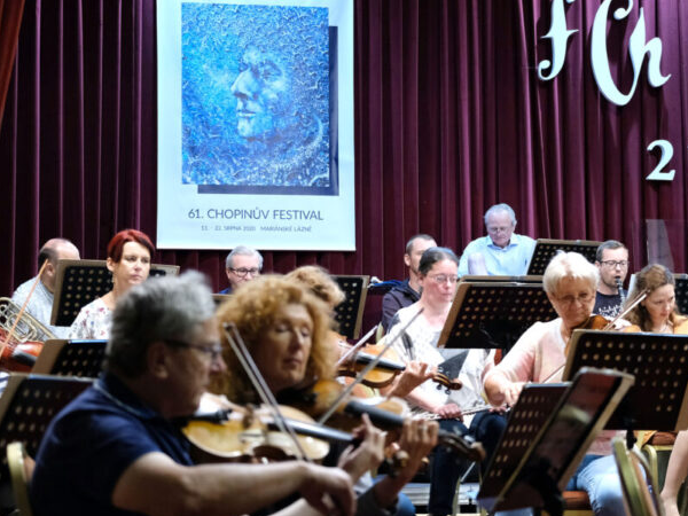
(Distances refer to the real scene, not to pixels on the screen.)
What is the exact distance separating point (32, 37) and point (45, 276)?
211cm

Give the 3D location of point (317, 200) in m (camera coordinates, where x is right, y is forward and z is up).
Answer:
(-0.18, 7.76, 0.39)

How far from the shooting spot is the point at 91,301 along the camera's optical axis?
502 centimetres

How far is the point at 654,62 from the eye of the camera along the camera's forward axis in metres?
8.28

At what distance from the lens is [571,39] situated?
820 cm

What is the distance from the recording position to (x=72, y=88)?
757 centimetres

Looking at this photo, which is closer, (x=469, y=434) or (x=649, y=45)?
(x=469, y=434)

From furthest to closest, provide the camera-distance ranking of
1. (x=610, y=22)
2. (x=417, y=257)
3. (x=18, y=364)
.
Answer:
(x=610, y=22) > (x=417, y=257) > (x=18, y=364)

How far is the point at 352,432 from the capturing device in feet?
7.68

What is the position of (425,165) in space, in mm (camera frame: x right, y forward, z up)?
(576, 8093, 648)

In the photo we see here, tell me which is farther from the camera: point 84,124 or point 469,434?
point 84,124

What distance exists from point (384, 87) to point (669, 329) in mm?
3641

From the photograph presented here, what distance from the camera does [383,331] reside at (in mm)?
5845

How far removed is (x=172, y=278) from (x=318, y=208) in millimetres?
5881

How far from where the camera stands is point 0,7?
7.18m

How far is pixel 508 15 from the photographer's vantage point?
26.9 feet

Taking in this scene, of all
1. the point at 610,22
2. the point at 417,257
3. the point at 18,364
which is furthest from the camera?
the point at 610,22

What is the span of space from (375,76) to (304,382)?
18.4ft

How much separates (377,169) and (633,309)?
3286mm

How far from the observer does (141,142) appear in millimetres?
7614

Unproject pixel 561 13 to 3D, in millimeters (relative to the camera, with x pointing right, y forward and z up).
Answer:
(1538, 8150, 1732)

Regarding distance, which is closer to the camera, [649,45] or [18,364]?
[18,364]

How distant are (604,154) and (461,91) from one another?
118 centimetres
